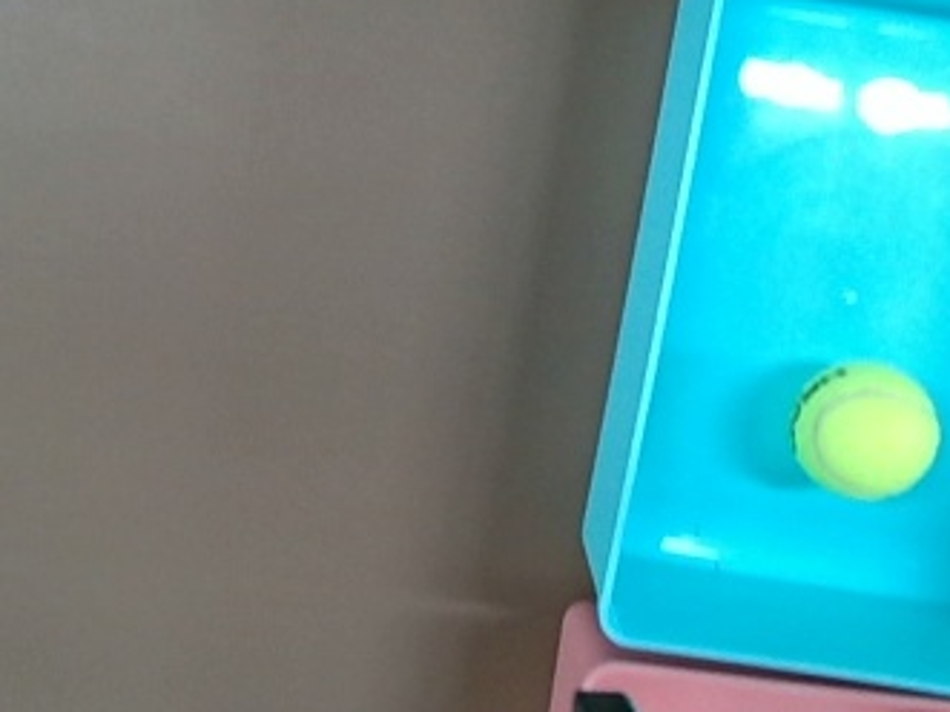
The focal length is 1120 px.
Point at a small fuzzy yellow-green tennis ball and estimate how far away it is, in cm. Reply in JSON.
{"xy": [868, 423], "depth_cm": 50.5}
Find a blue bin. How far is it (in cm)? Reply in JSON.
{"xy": [948, 147], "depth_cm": 55.0}
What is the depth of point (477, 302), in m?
0.57
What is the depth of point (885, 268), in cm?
55.9
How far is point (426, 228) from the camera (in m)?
0.56
